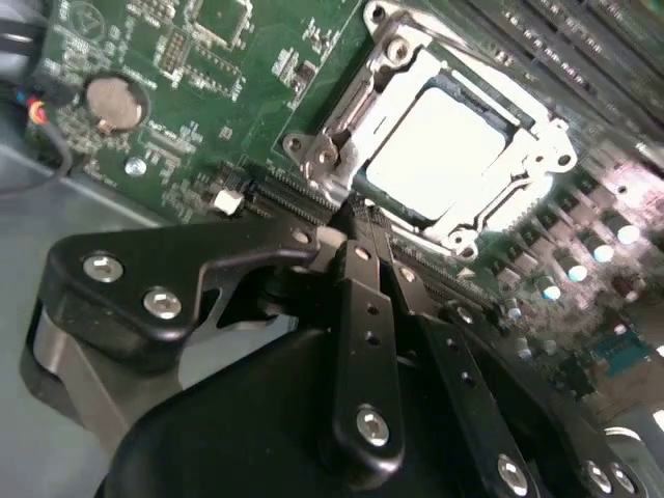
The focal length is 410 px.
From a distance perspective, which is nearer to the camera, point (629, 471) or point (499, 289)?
point (629, 471)

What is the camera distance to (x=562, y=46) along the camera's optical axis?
0.465ft

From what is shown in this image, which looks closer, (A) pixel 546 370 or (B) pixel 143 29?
(B) pixel 143 29

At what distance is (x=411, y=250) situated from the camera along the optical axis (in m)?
0.194

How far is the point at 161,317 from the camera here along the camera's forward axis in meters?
0.067

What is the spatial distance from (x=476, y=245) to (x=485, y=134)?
56mm

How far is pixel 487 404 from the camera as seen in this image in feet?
0.257

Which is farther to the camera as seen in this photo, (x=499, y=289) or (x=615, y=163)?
(x=499, y=289)

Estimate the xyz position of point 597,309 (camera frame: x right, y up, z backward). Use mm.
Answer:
(138, -32, -210)

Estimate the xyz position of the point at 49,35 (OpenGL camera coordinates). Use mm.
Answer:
(-102, 77, -148)

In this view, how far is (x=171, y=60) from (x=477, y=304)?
0.577 feet

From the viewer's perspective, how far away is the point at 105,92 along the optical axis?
153 millimetres

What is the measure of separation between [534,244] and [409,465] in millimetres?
145

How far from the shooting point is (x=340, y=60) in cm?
14.9

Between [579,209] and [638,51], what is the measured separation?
0.197 feet

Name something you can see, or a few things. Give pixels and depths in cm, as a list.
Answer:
- coin battery [112,101]: 15.5 cm
- silvery cpu cover [353,104]: 15.1 cm

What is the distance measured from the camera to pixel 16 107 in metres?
0.175

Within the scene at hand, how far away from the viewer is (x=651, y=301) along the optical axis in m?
0.199
